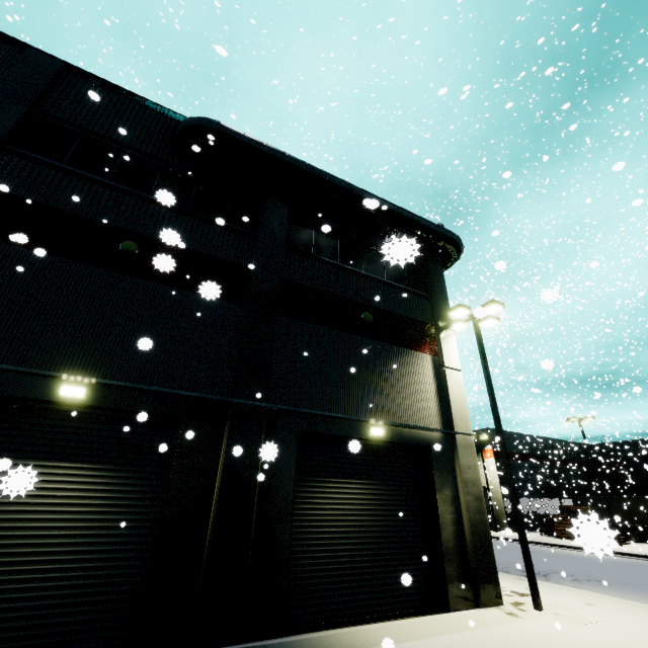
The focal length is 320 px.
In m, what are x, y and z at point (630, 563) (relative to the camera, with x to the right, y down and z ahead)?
(18.51, 14.47, 19.58)

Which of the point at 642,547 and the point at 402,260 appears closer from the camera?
the point at 402,260

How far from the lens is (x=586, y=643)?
23.7 ft

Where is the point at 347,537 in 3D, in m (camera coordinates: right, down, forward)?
(0.66, 5.92, 9.00)

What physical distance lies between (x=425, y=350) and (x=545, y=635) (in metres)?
8.34

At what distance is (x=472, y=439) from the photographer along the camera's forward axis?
39.1 feet

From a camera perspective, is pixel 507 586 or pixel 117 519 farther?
pixel 507 586

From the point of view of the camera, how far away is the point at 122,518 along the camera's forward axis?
23.0ft

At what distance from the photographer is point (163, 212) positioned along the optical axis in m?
10.2

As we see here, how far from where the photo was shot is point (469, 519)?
34.2 feet

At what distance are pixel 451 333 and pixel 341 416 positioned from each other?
22.4ft

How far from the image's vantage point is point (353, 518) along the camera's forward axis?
9281 mm

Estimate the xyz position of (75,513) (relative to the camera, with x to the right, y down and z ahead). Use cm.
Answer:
(-514, 392, 670)

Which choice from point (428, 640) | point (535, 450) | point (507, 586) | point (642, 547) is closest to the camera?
point (428, 640)

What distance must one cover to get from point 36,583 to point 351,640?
6.35 m

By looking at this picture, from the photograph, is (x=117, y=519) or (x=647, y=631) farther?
(x=647, y=631)

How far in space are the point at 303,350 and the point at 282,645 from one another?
6867 millimetres

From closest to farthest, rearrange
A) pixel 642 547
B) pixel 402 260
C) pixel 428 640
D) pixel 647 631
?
1. pixel 402 260
2. pixel 428 640
3. pixel 647 631
4. pixel 642 547

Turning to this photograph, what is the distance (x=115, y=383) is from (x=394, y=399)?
8.29m

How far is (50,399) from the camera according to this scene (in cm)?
700

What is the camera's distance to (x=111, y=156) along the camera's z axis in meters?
9.98

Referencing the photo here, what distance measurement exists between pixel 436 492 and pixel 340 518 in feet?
11.5

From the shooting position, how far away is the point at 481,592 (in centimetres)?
955
